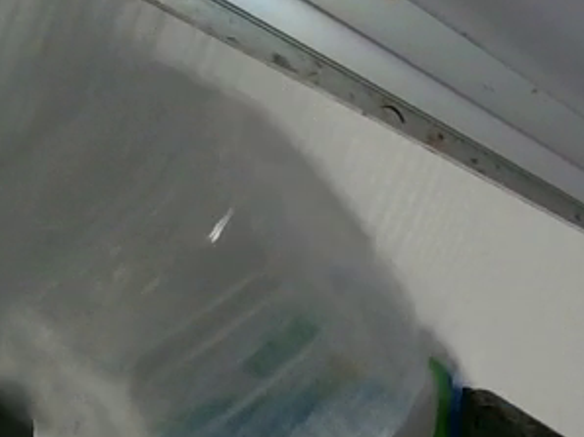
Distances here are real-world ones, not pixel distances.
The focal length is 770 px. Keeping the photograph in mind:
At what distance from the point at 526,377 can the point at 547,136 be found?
0.08 meters

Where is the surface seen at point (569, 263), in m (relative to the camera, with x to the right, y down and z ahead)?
(0.085, 0.014, 0.238)

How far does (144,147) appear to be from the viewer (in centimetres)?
16.9

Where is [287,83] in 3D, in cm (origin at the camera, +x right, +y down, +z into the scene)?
(-0.1, -3.0, 18.0)

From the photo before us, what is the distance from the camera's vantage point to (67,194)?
164 mm

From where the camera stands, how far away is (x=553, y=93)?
0.811ft

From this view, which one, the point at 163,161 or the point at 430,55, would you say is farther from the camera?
the point at 430,55

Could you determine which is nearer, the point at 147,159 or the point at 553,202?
the point at 147,159

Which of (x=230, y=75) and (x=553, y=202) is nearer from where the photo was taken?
(x=230, y=75)

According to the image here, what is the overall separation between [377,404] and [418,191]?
7.5 centimetres

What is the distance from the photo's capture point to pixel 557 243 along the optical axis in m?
0.23

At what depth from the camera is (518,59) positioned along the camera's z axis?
0.768 feet

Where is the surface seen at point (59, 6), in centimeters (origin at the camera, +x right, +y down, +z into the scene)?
(-4.5, -4.1, 15.3)

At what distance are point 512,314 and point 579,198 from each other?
0.06 meters

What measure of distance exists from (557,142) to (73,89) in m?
0.16

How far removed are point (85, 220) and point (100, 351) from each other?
32 mm

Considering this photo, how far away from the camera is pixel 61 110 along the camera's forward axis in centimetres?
15.9

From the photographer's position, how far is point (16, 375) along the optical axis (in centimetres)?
17.1

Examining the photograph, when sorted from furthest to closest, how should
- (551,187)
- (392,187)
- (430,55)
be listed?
(551,187) → (430,55) → (392,187)

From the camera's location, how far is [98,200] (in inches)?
6.60

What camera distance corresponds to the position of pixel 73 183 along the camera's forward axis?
16.4 cm

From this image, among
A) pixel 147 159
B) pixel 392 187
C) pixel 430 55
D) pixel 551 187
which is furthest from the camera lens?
pixel 551 187

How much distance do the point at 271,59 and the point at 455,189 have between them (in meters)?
0.06
